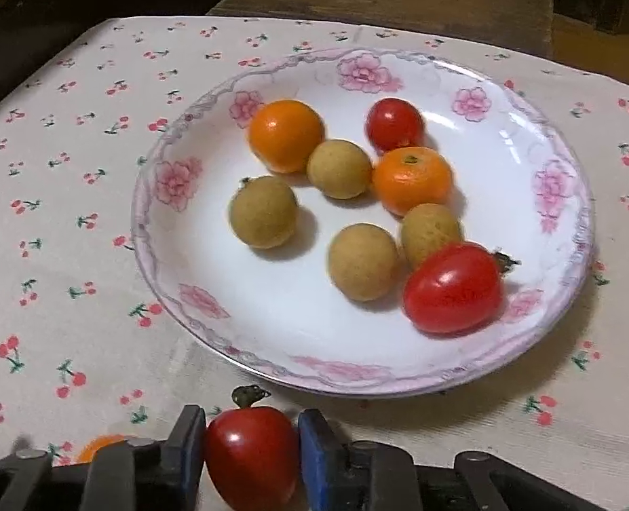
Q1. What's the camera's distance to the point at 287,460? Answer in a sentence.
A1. Measured from the camera, the point at 287,460 is 12.8 cm away.

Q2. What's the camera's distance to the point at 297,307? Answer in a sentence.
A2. Measured from the camera, the point at 297,307 is 19.4 cm away.

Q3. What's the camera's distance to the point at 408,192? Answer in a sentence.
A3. Measured from the camera, the point at 408,192 is 20.3 cm away.

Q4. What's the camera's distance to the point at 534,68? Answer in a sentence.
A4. Measured from the camera, the point at 534,68 is 28.1 cm away.

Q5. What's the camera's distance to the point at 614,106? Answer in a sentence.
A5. Measured from the camera, the point at 614,106 is 25.9 cm away.

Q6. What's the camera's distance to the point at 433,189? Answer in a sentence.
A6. Measured from the camera, the point at 433,189 is 20.1 cm away.

